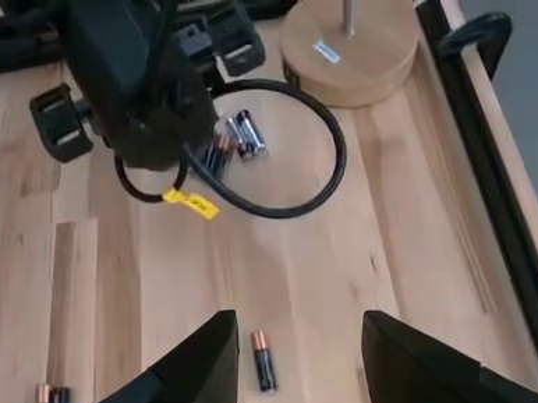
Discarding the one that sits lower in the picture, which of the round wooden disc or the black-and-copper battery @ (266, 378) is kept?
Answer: the round wooden disc
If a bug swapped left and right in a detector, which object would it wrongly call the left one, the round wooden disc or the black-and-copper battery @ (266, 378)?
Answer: the round wooden disc
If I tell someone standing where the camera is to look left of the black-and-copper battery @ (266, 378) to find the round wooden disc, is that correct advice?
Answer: no
